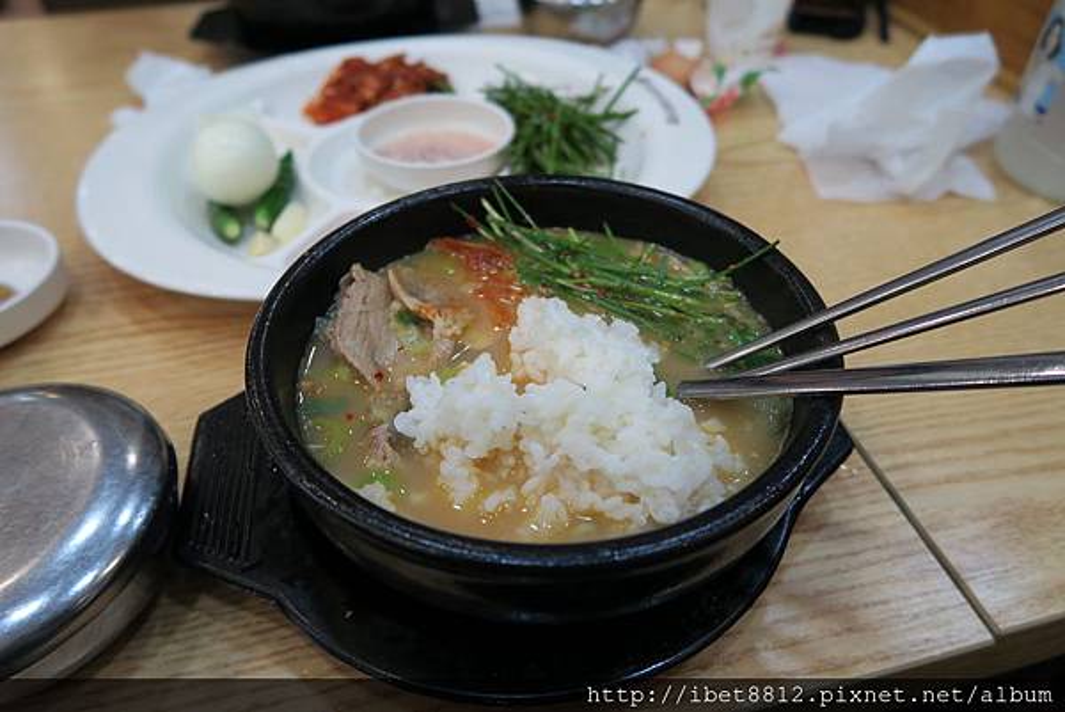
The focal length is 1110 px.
Prompt: Is the black bowl stand at (x=421, y=634) set back farther from the camera than the white napkin at (x=891, y=119)? True or false?
Response: false

Prompt: In the actual world, the metal chopsticks at (x=909, y=281) are how far from the black bowl stand at (x=421, y=634) in centimetres? Tell me briefly.
Response: Just about 16.6 cm.

Prompt: So how far away from us is the metal chopsticks at (x=909, y=281) in this picture in centimetres? Answer in a sentence.
Response: It's roughly 30.4 cm from the lens.

Prompt: How far off is the black stone bowl at (x=497, y=560) from whoever took this picture in centimetres? Tell me briefly.
Response: Roughly 27.1 cm.

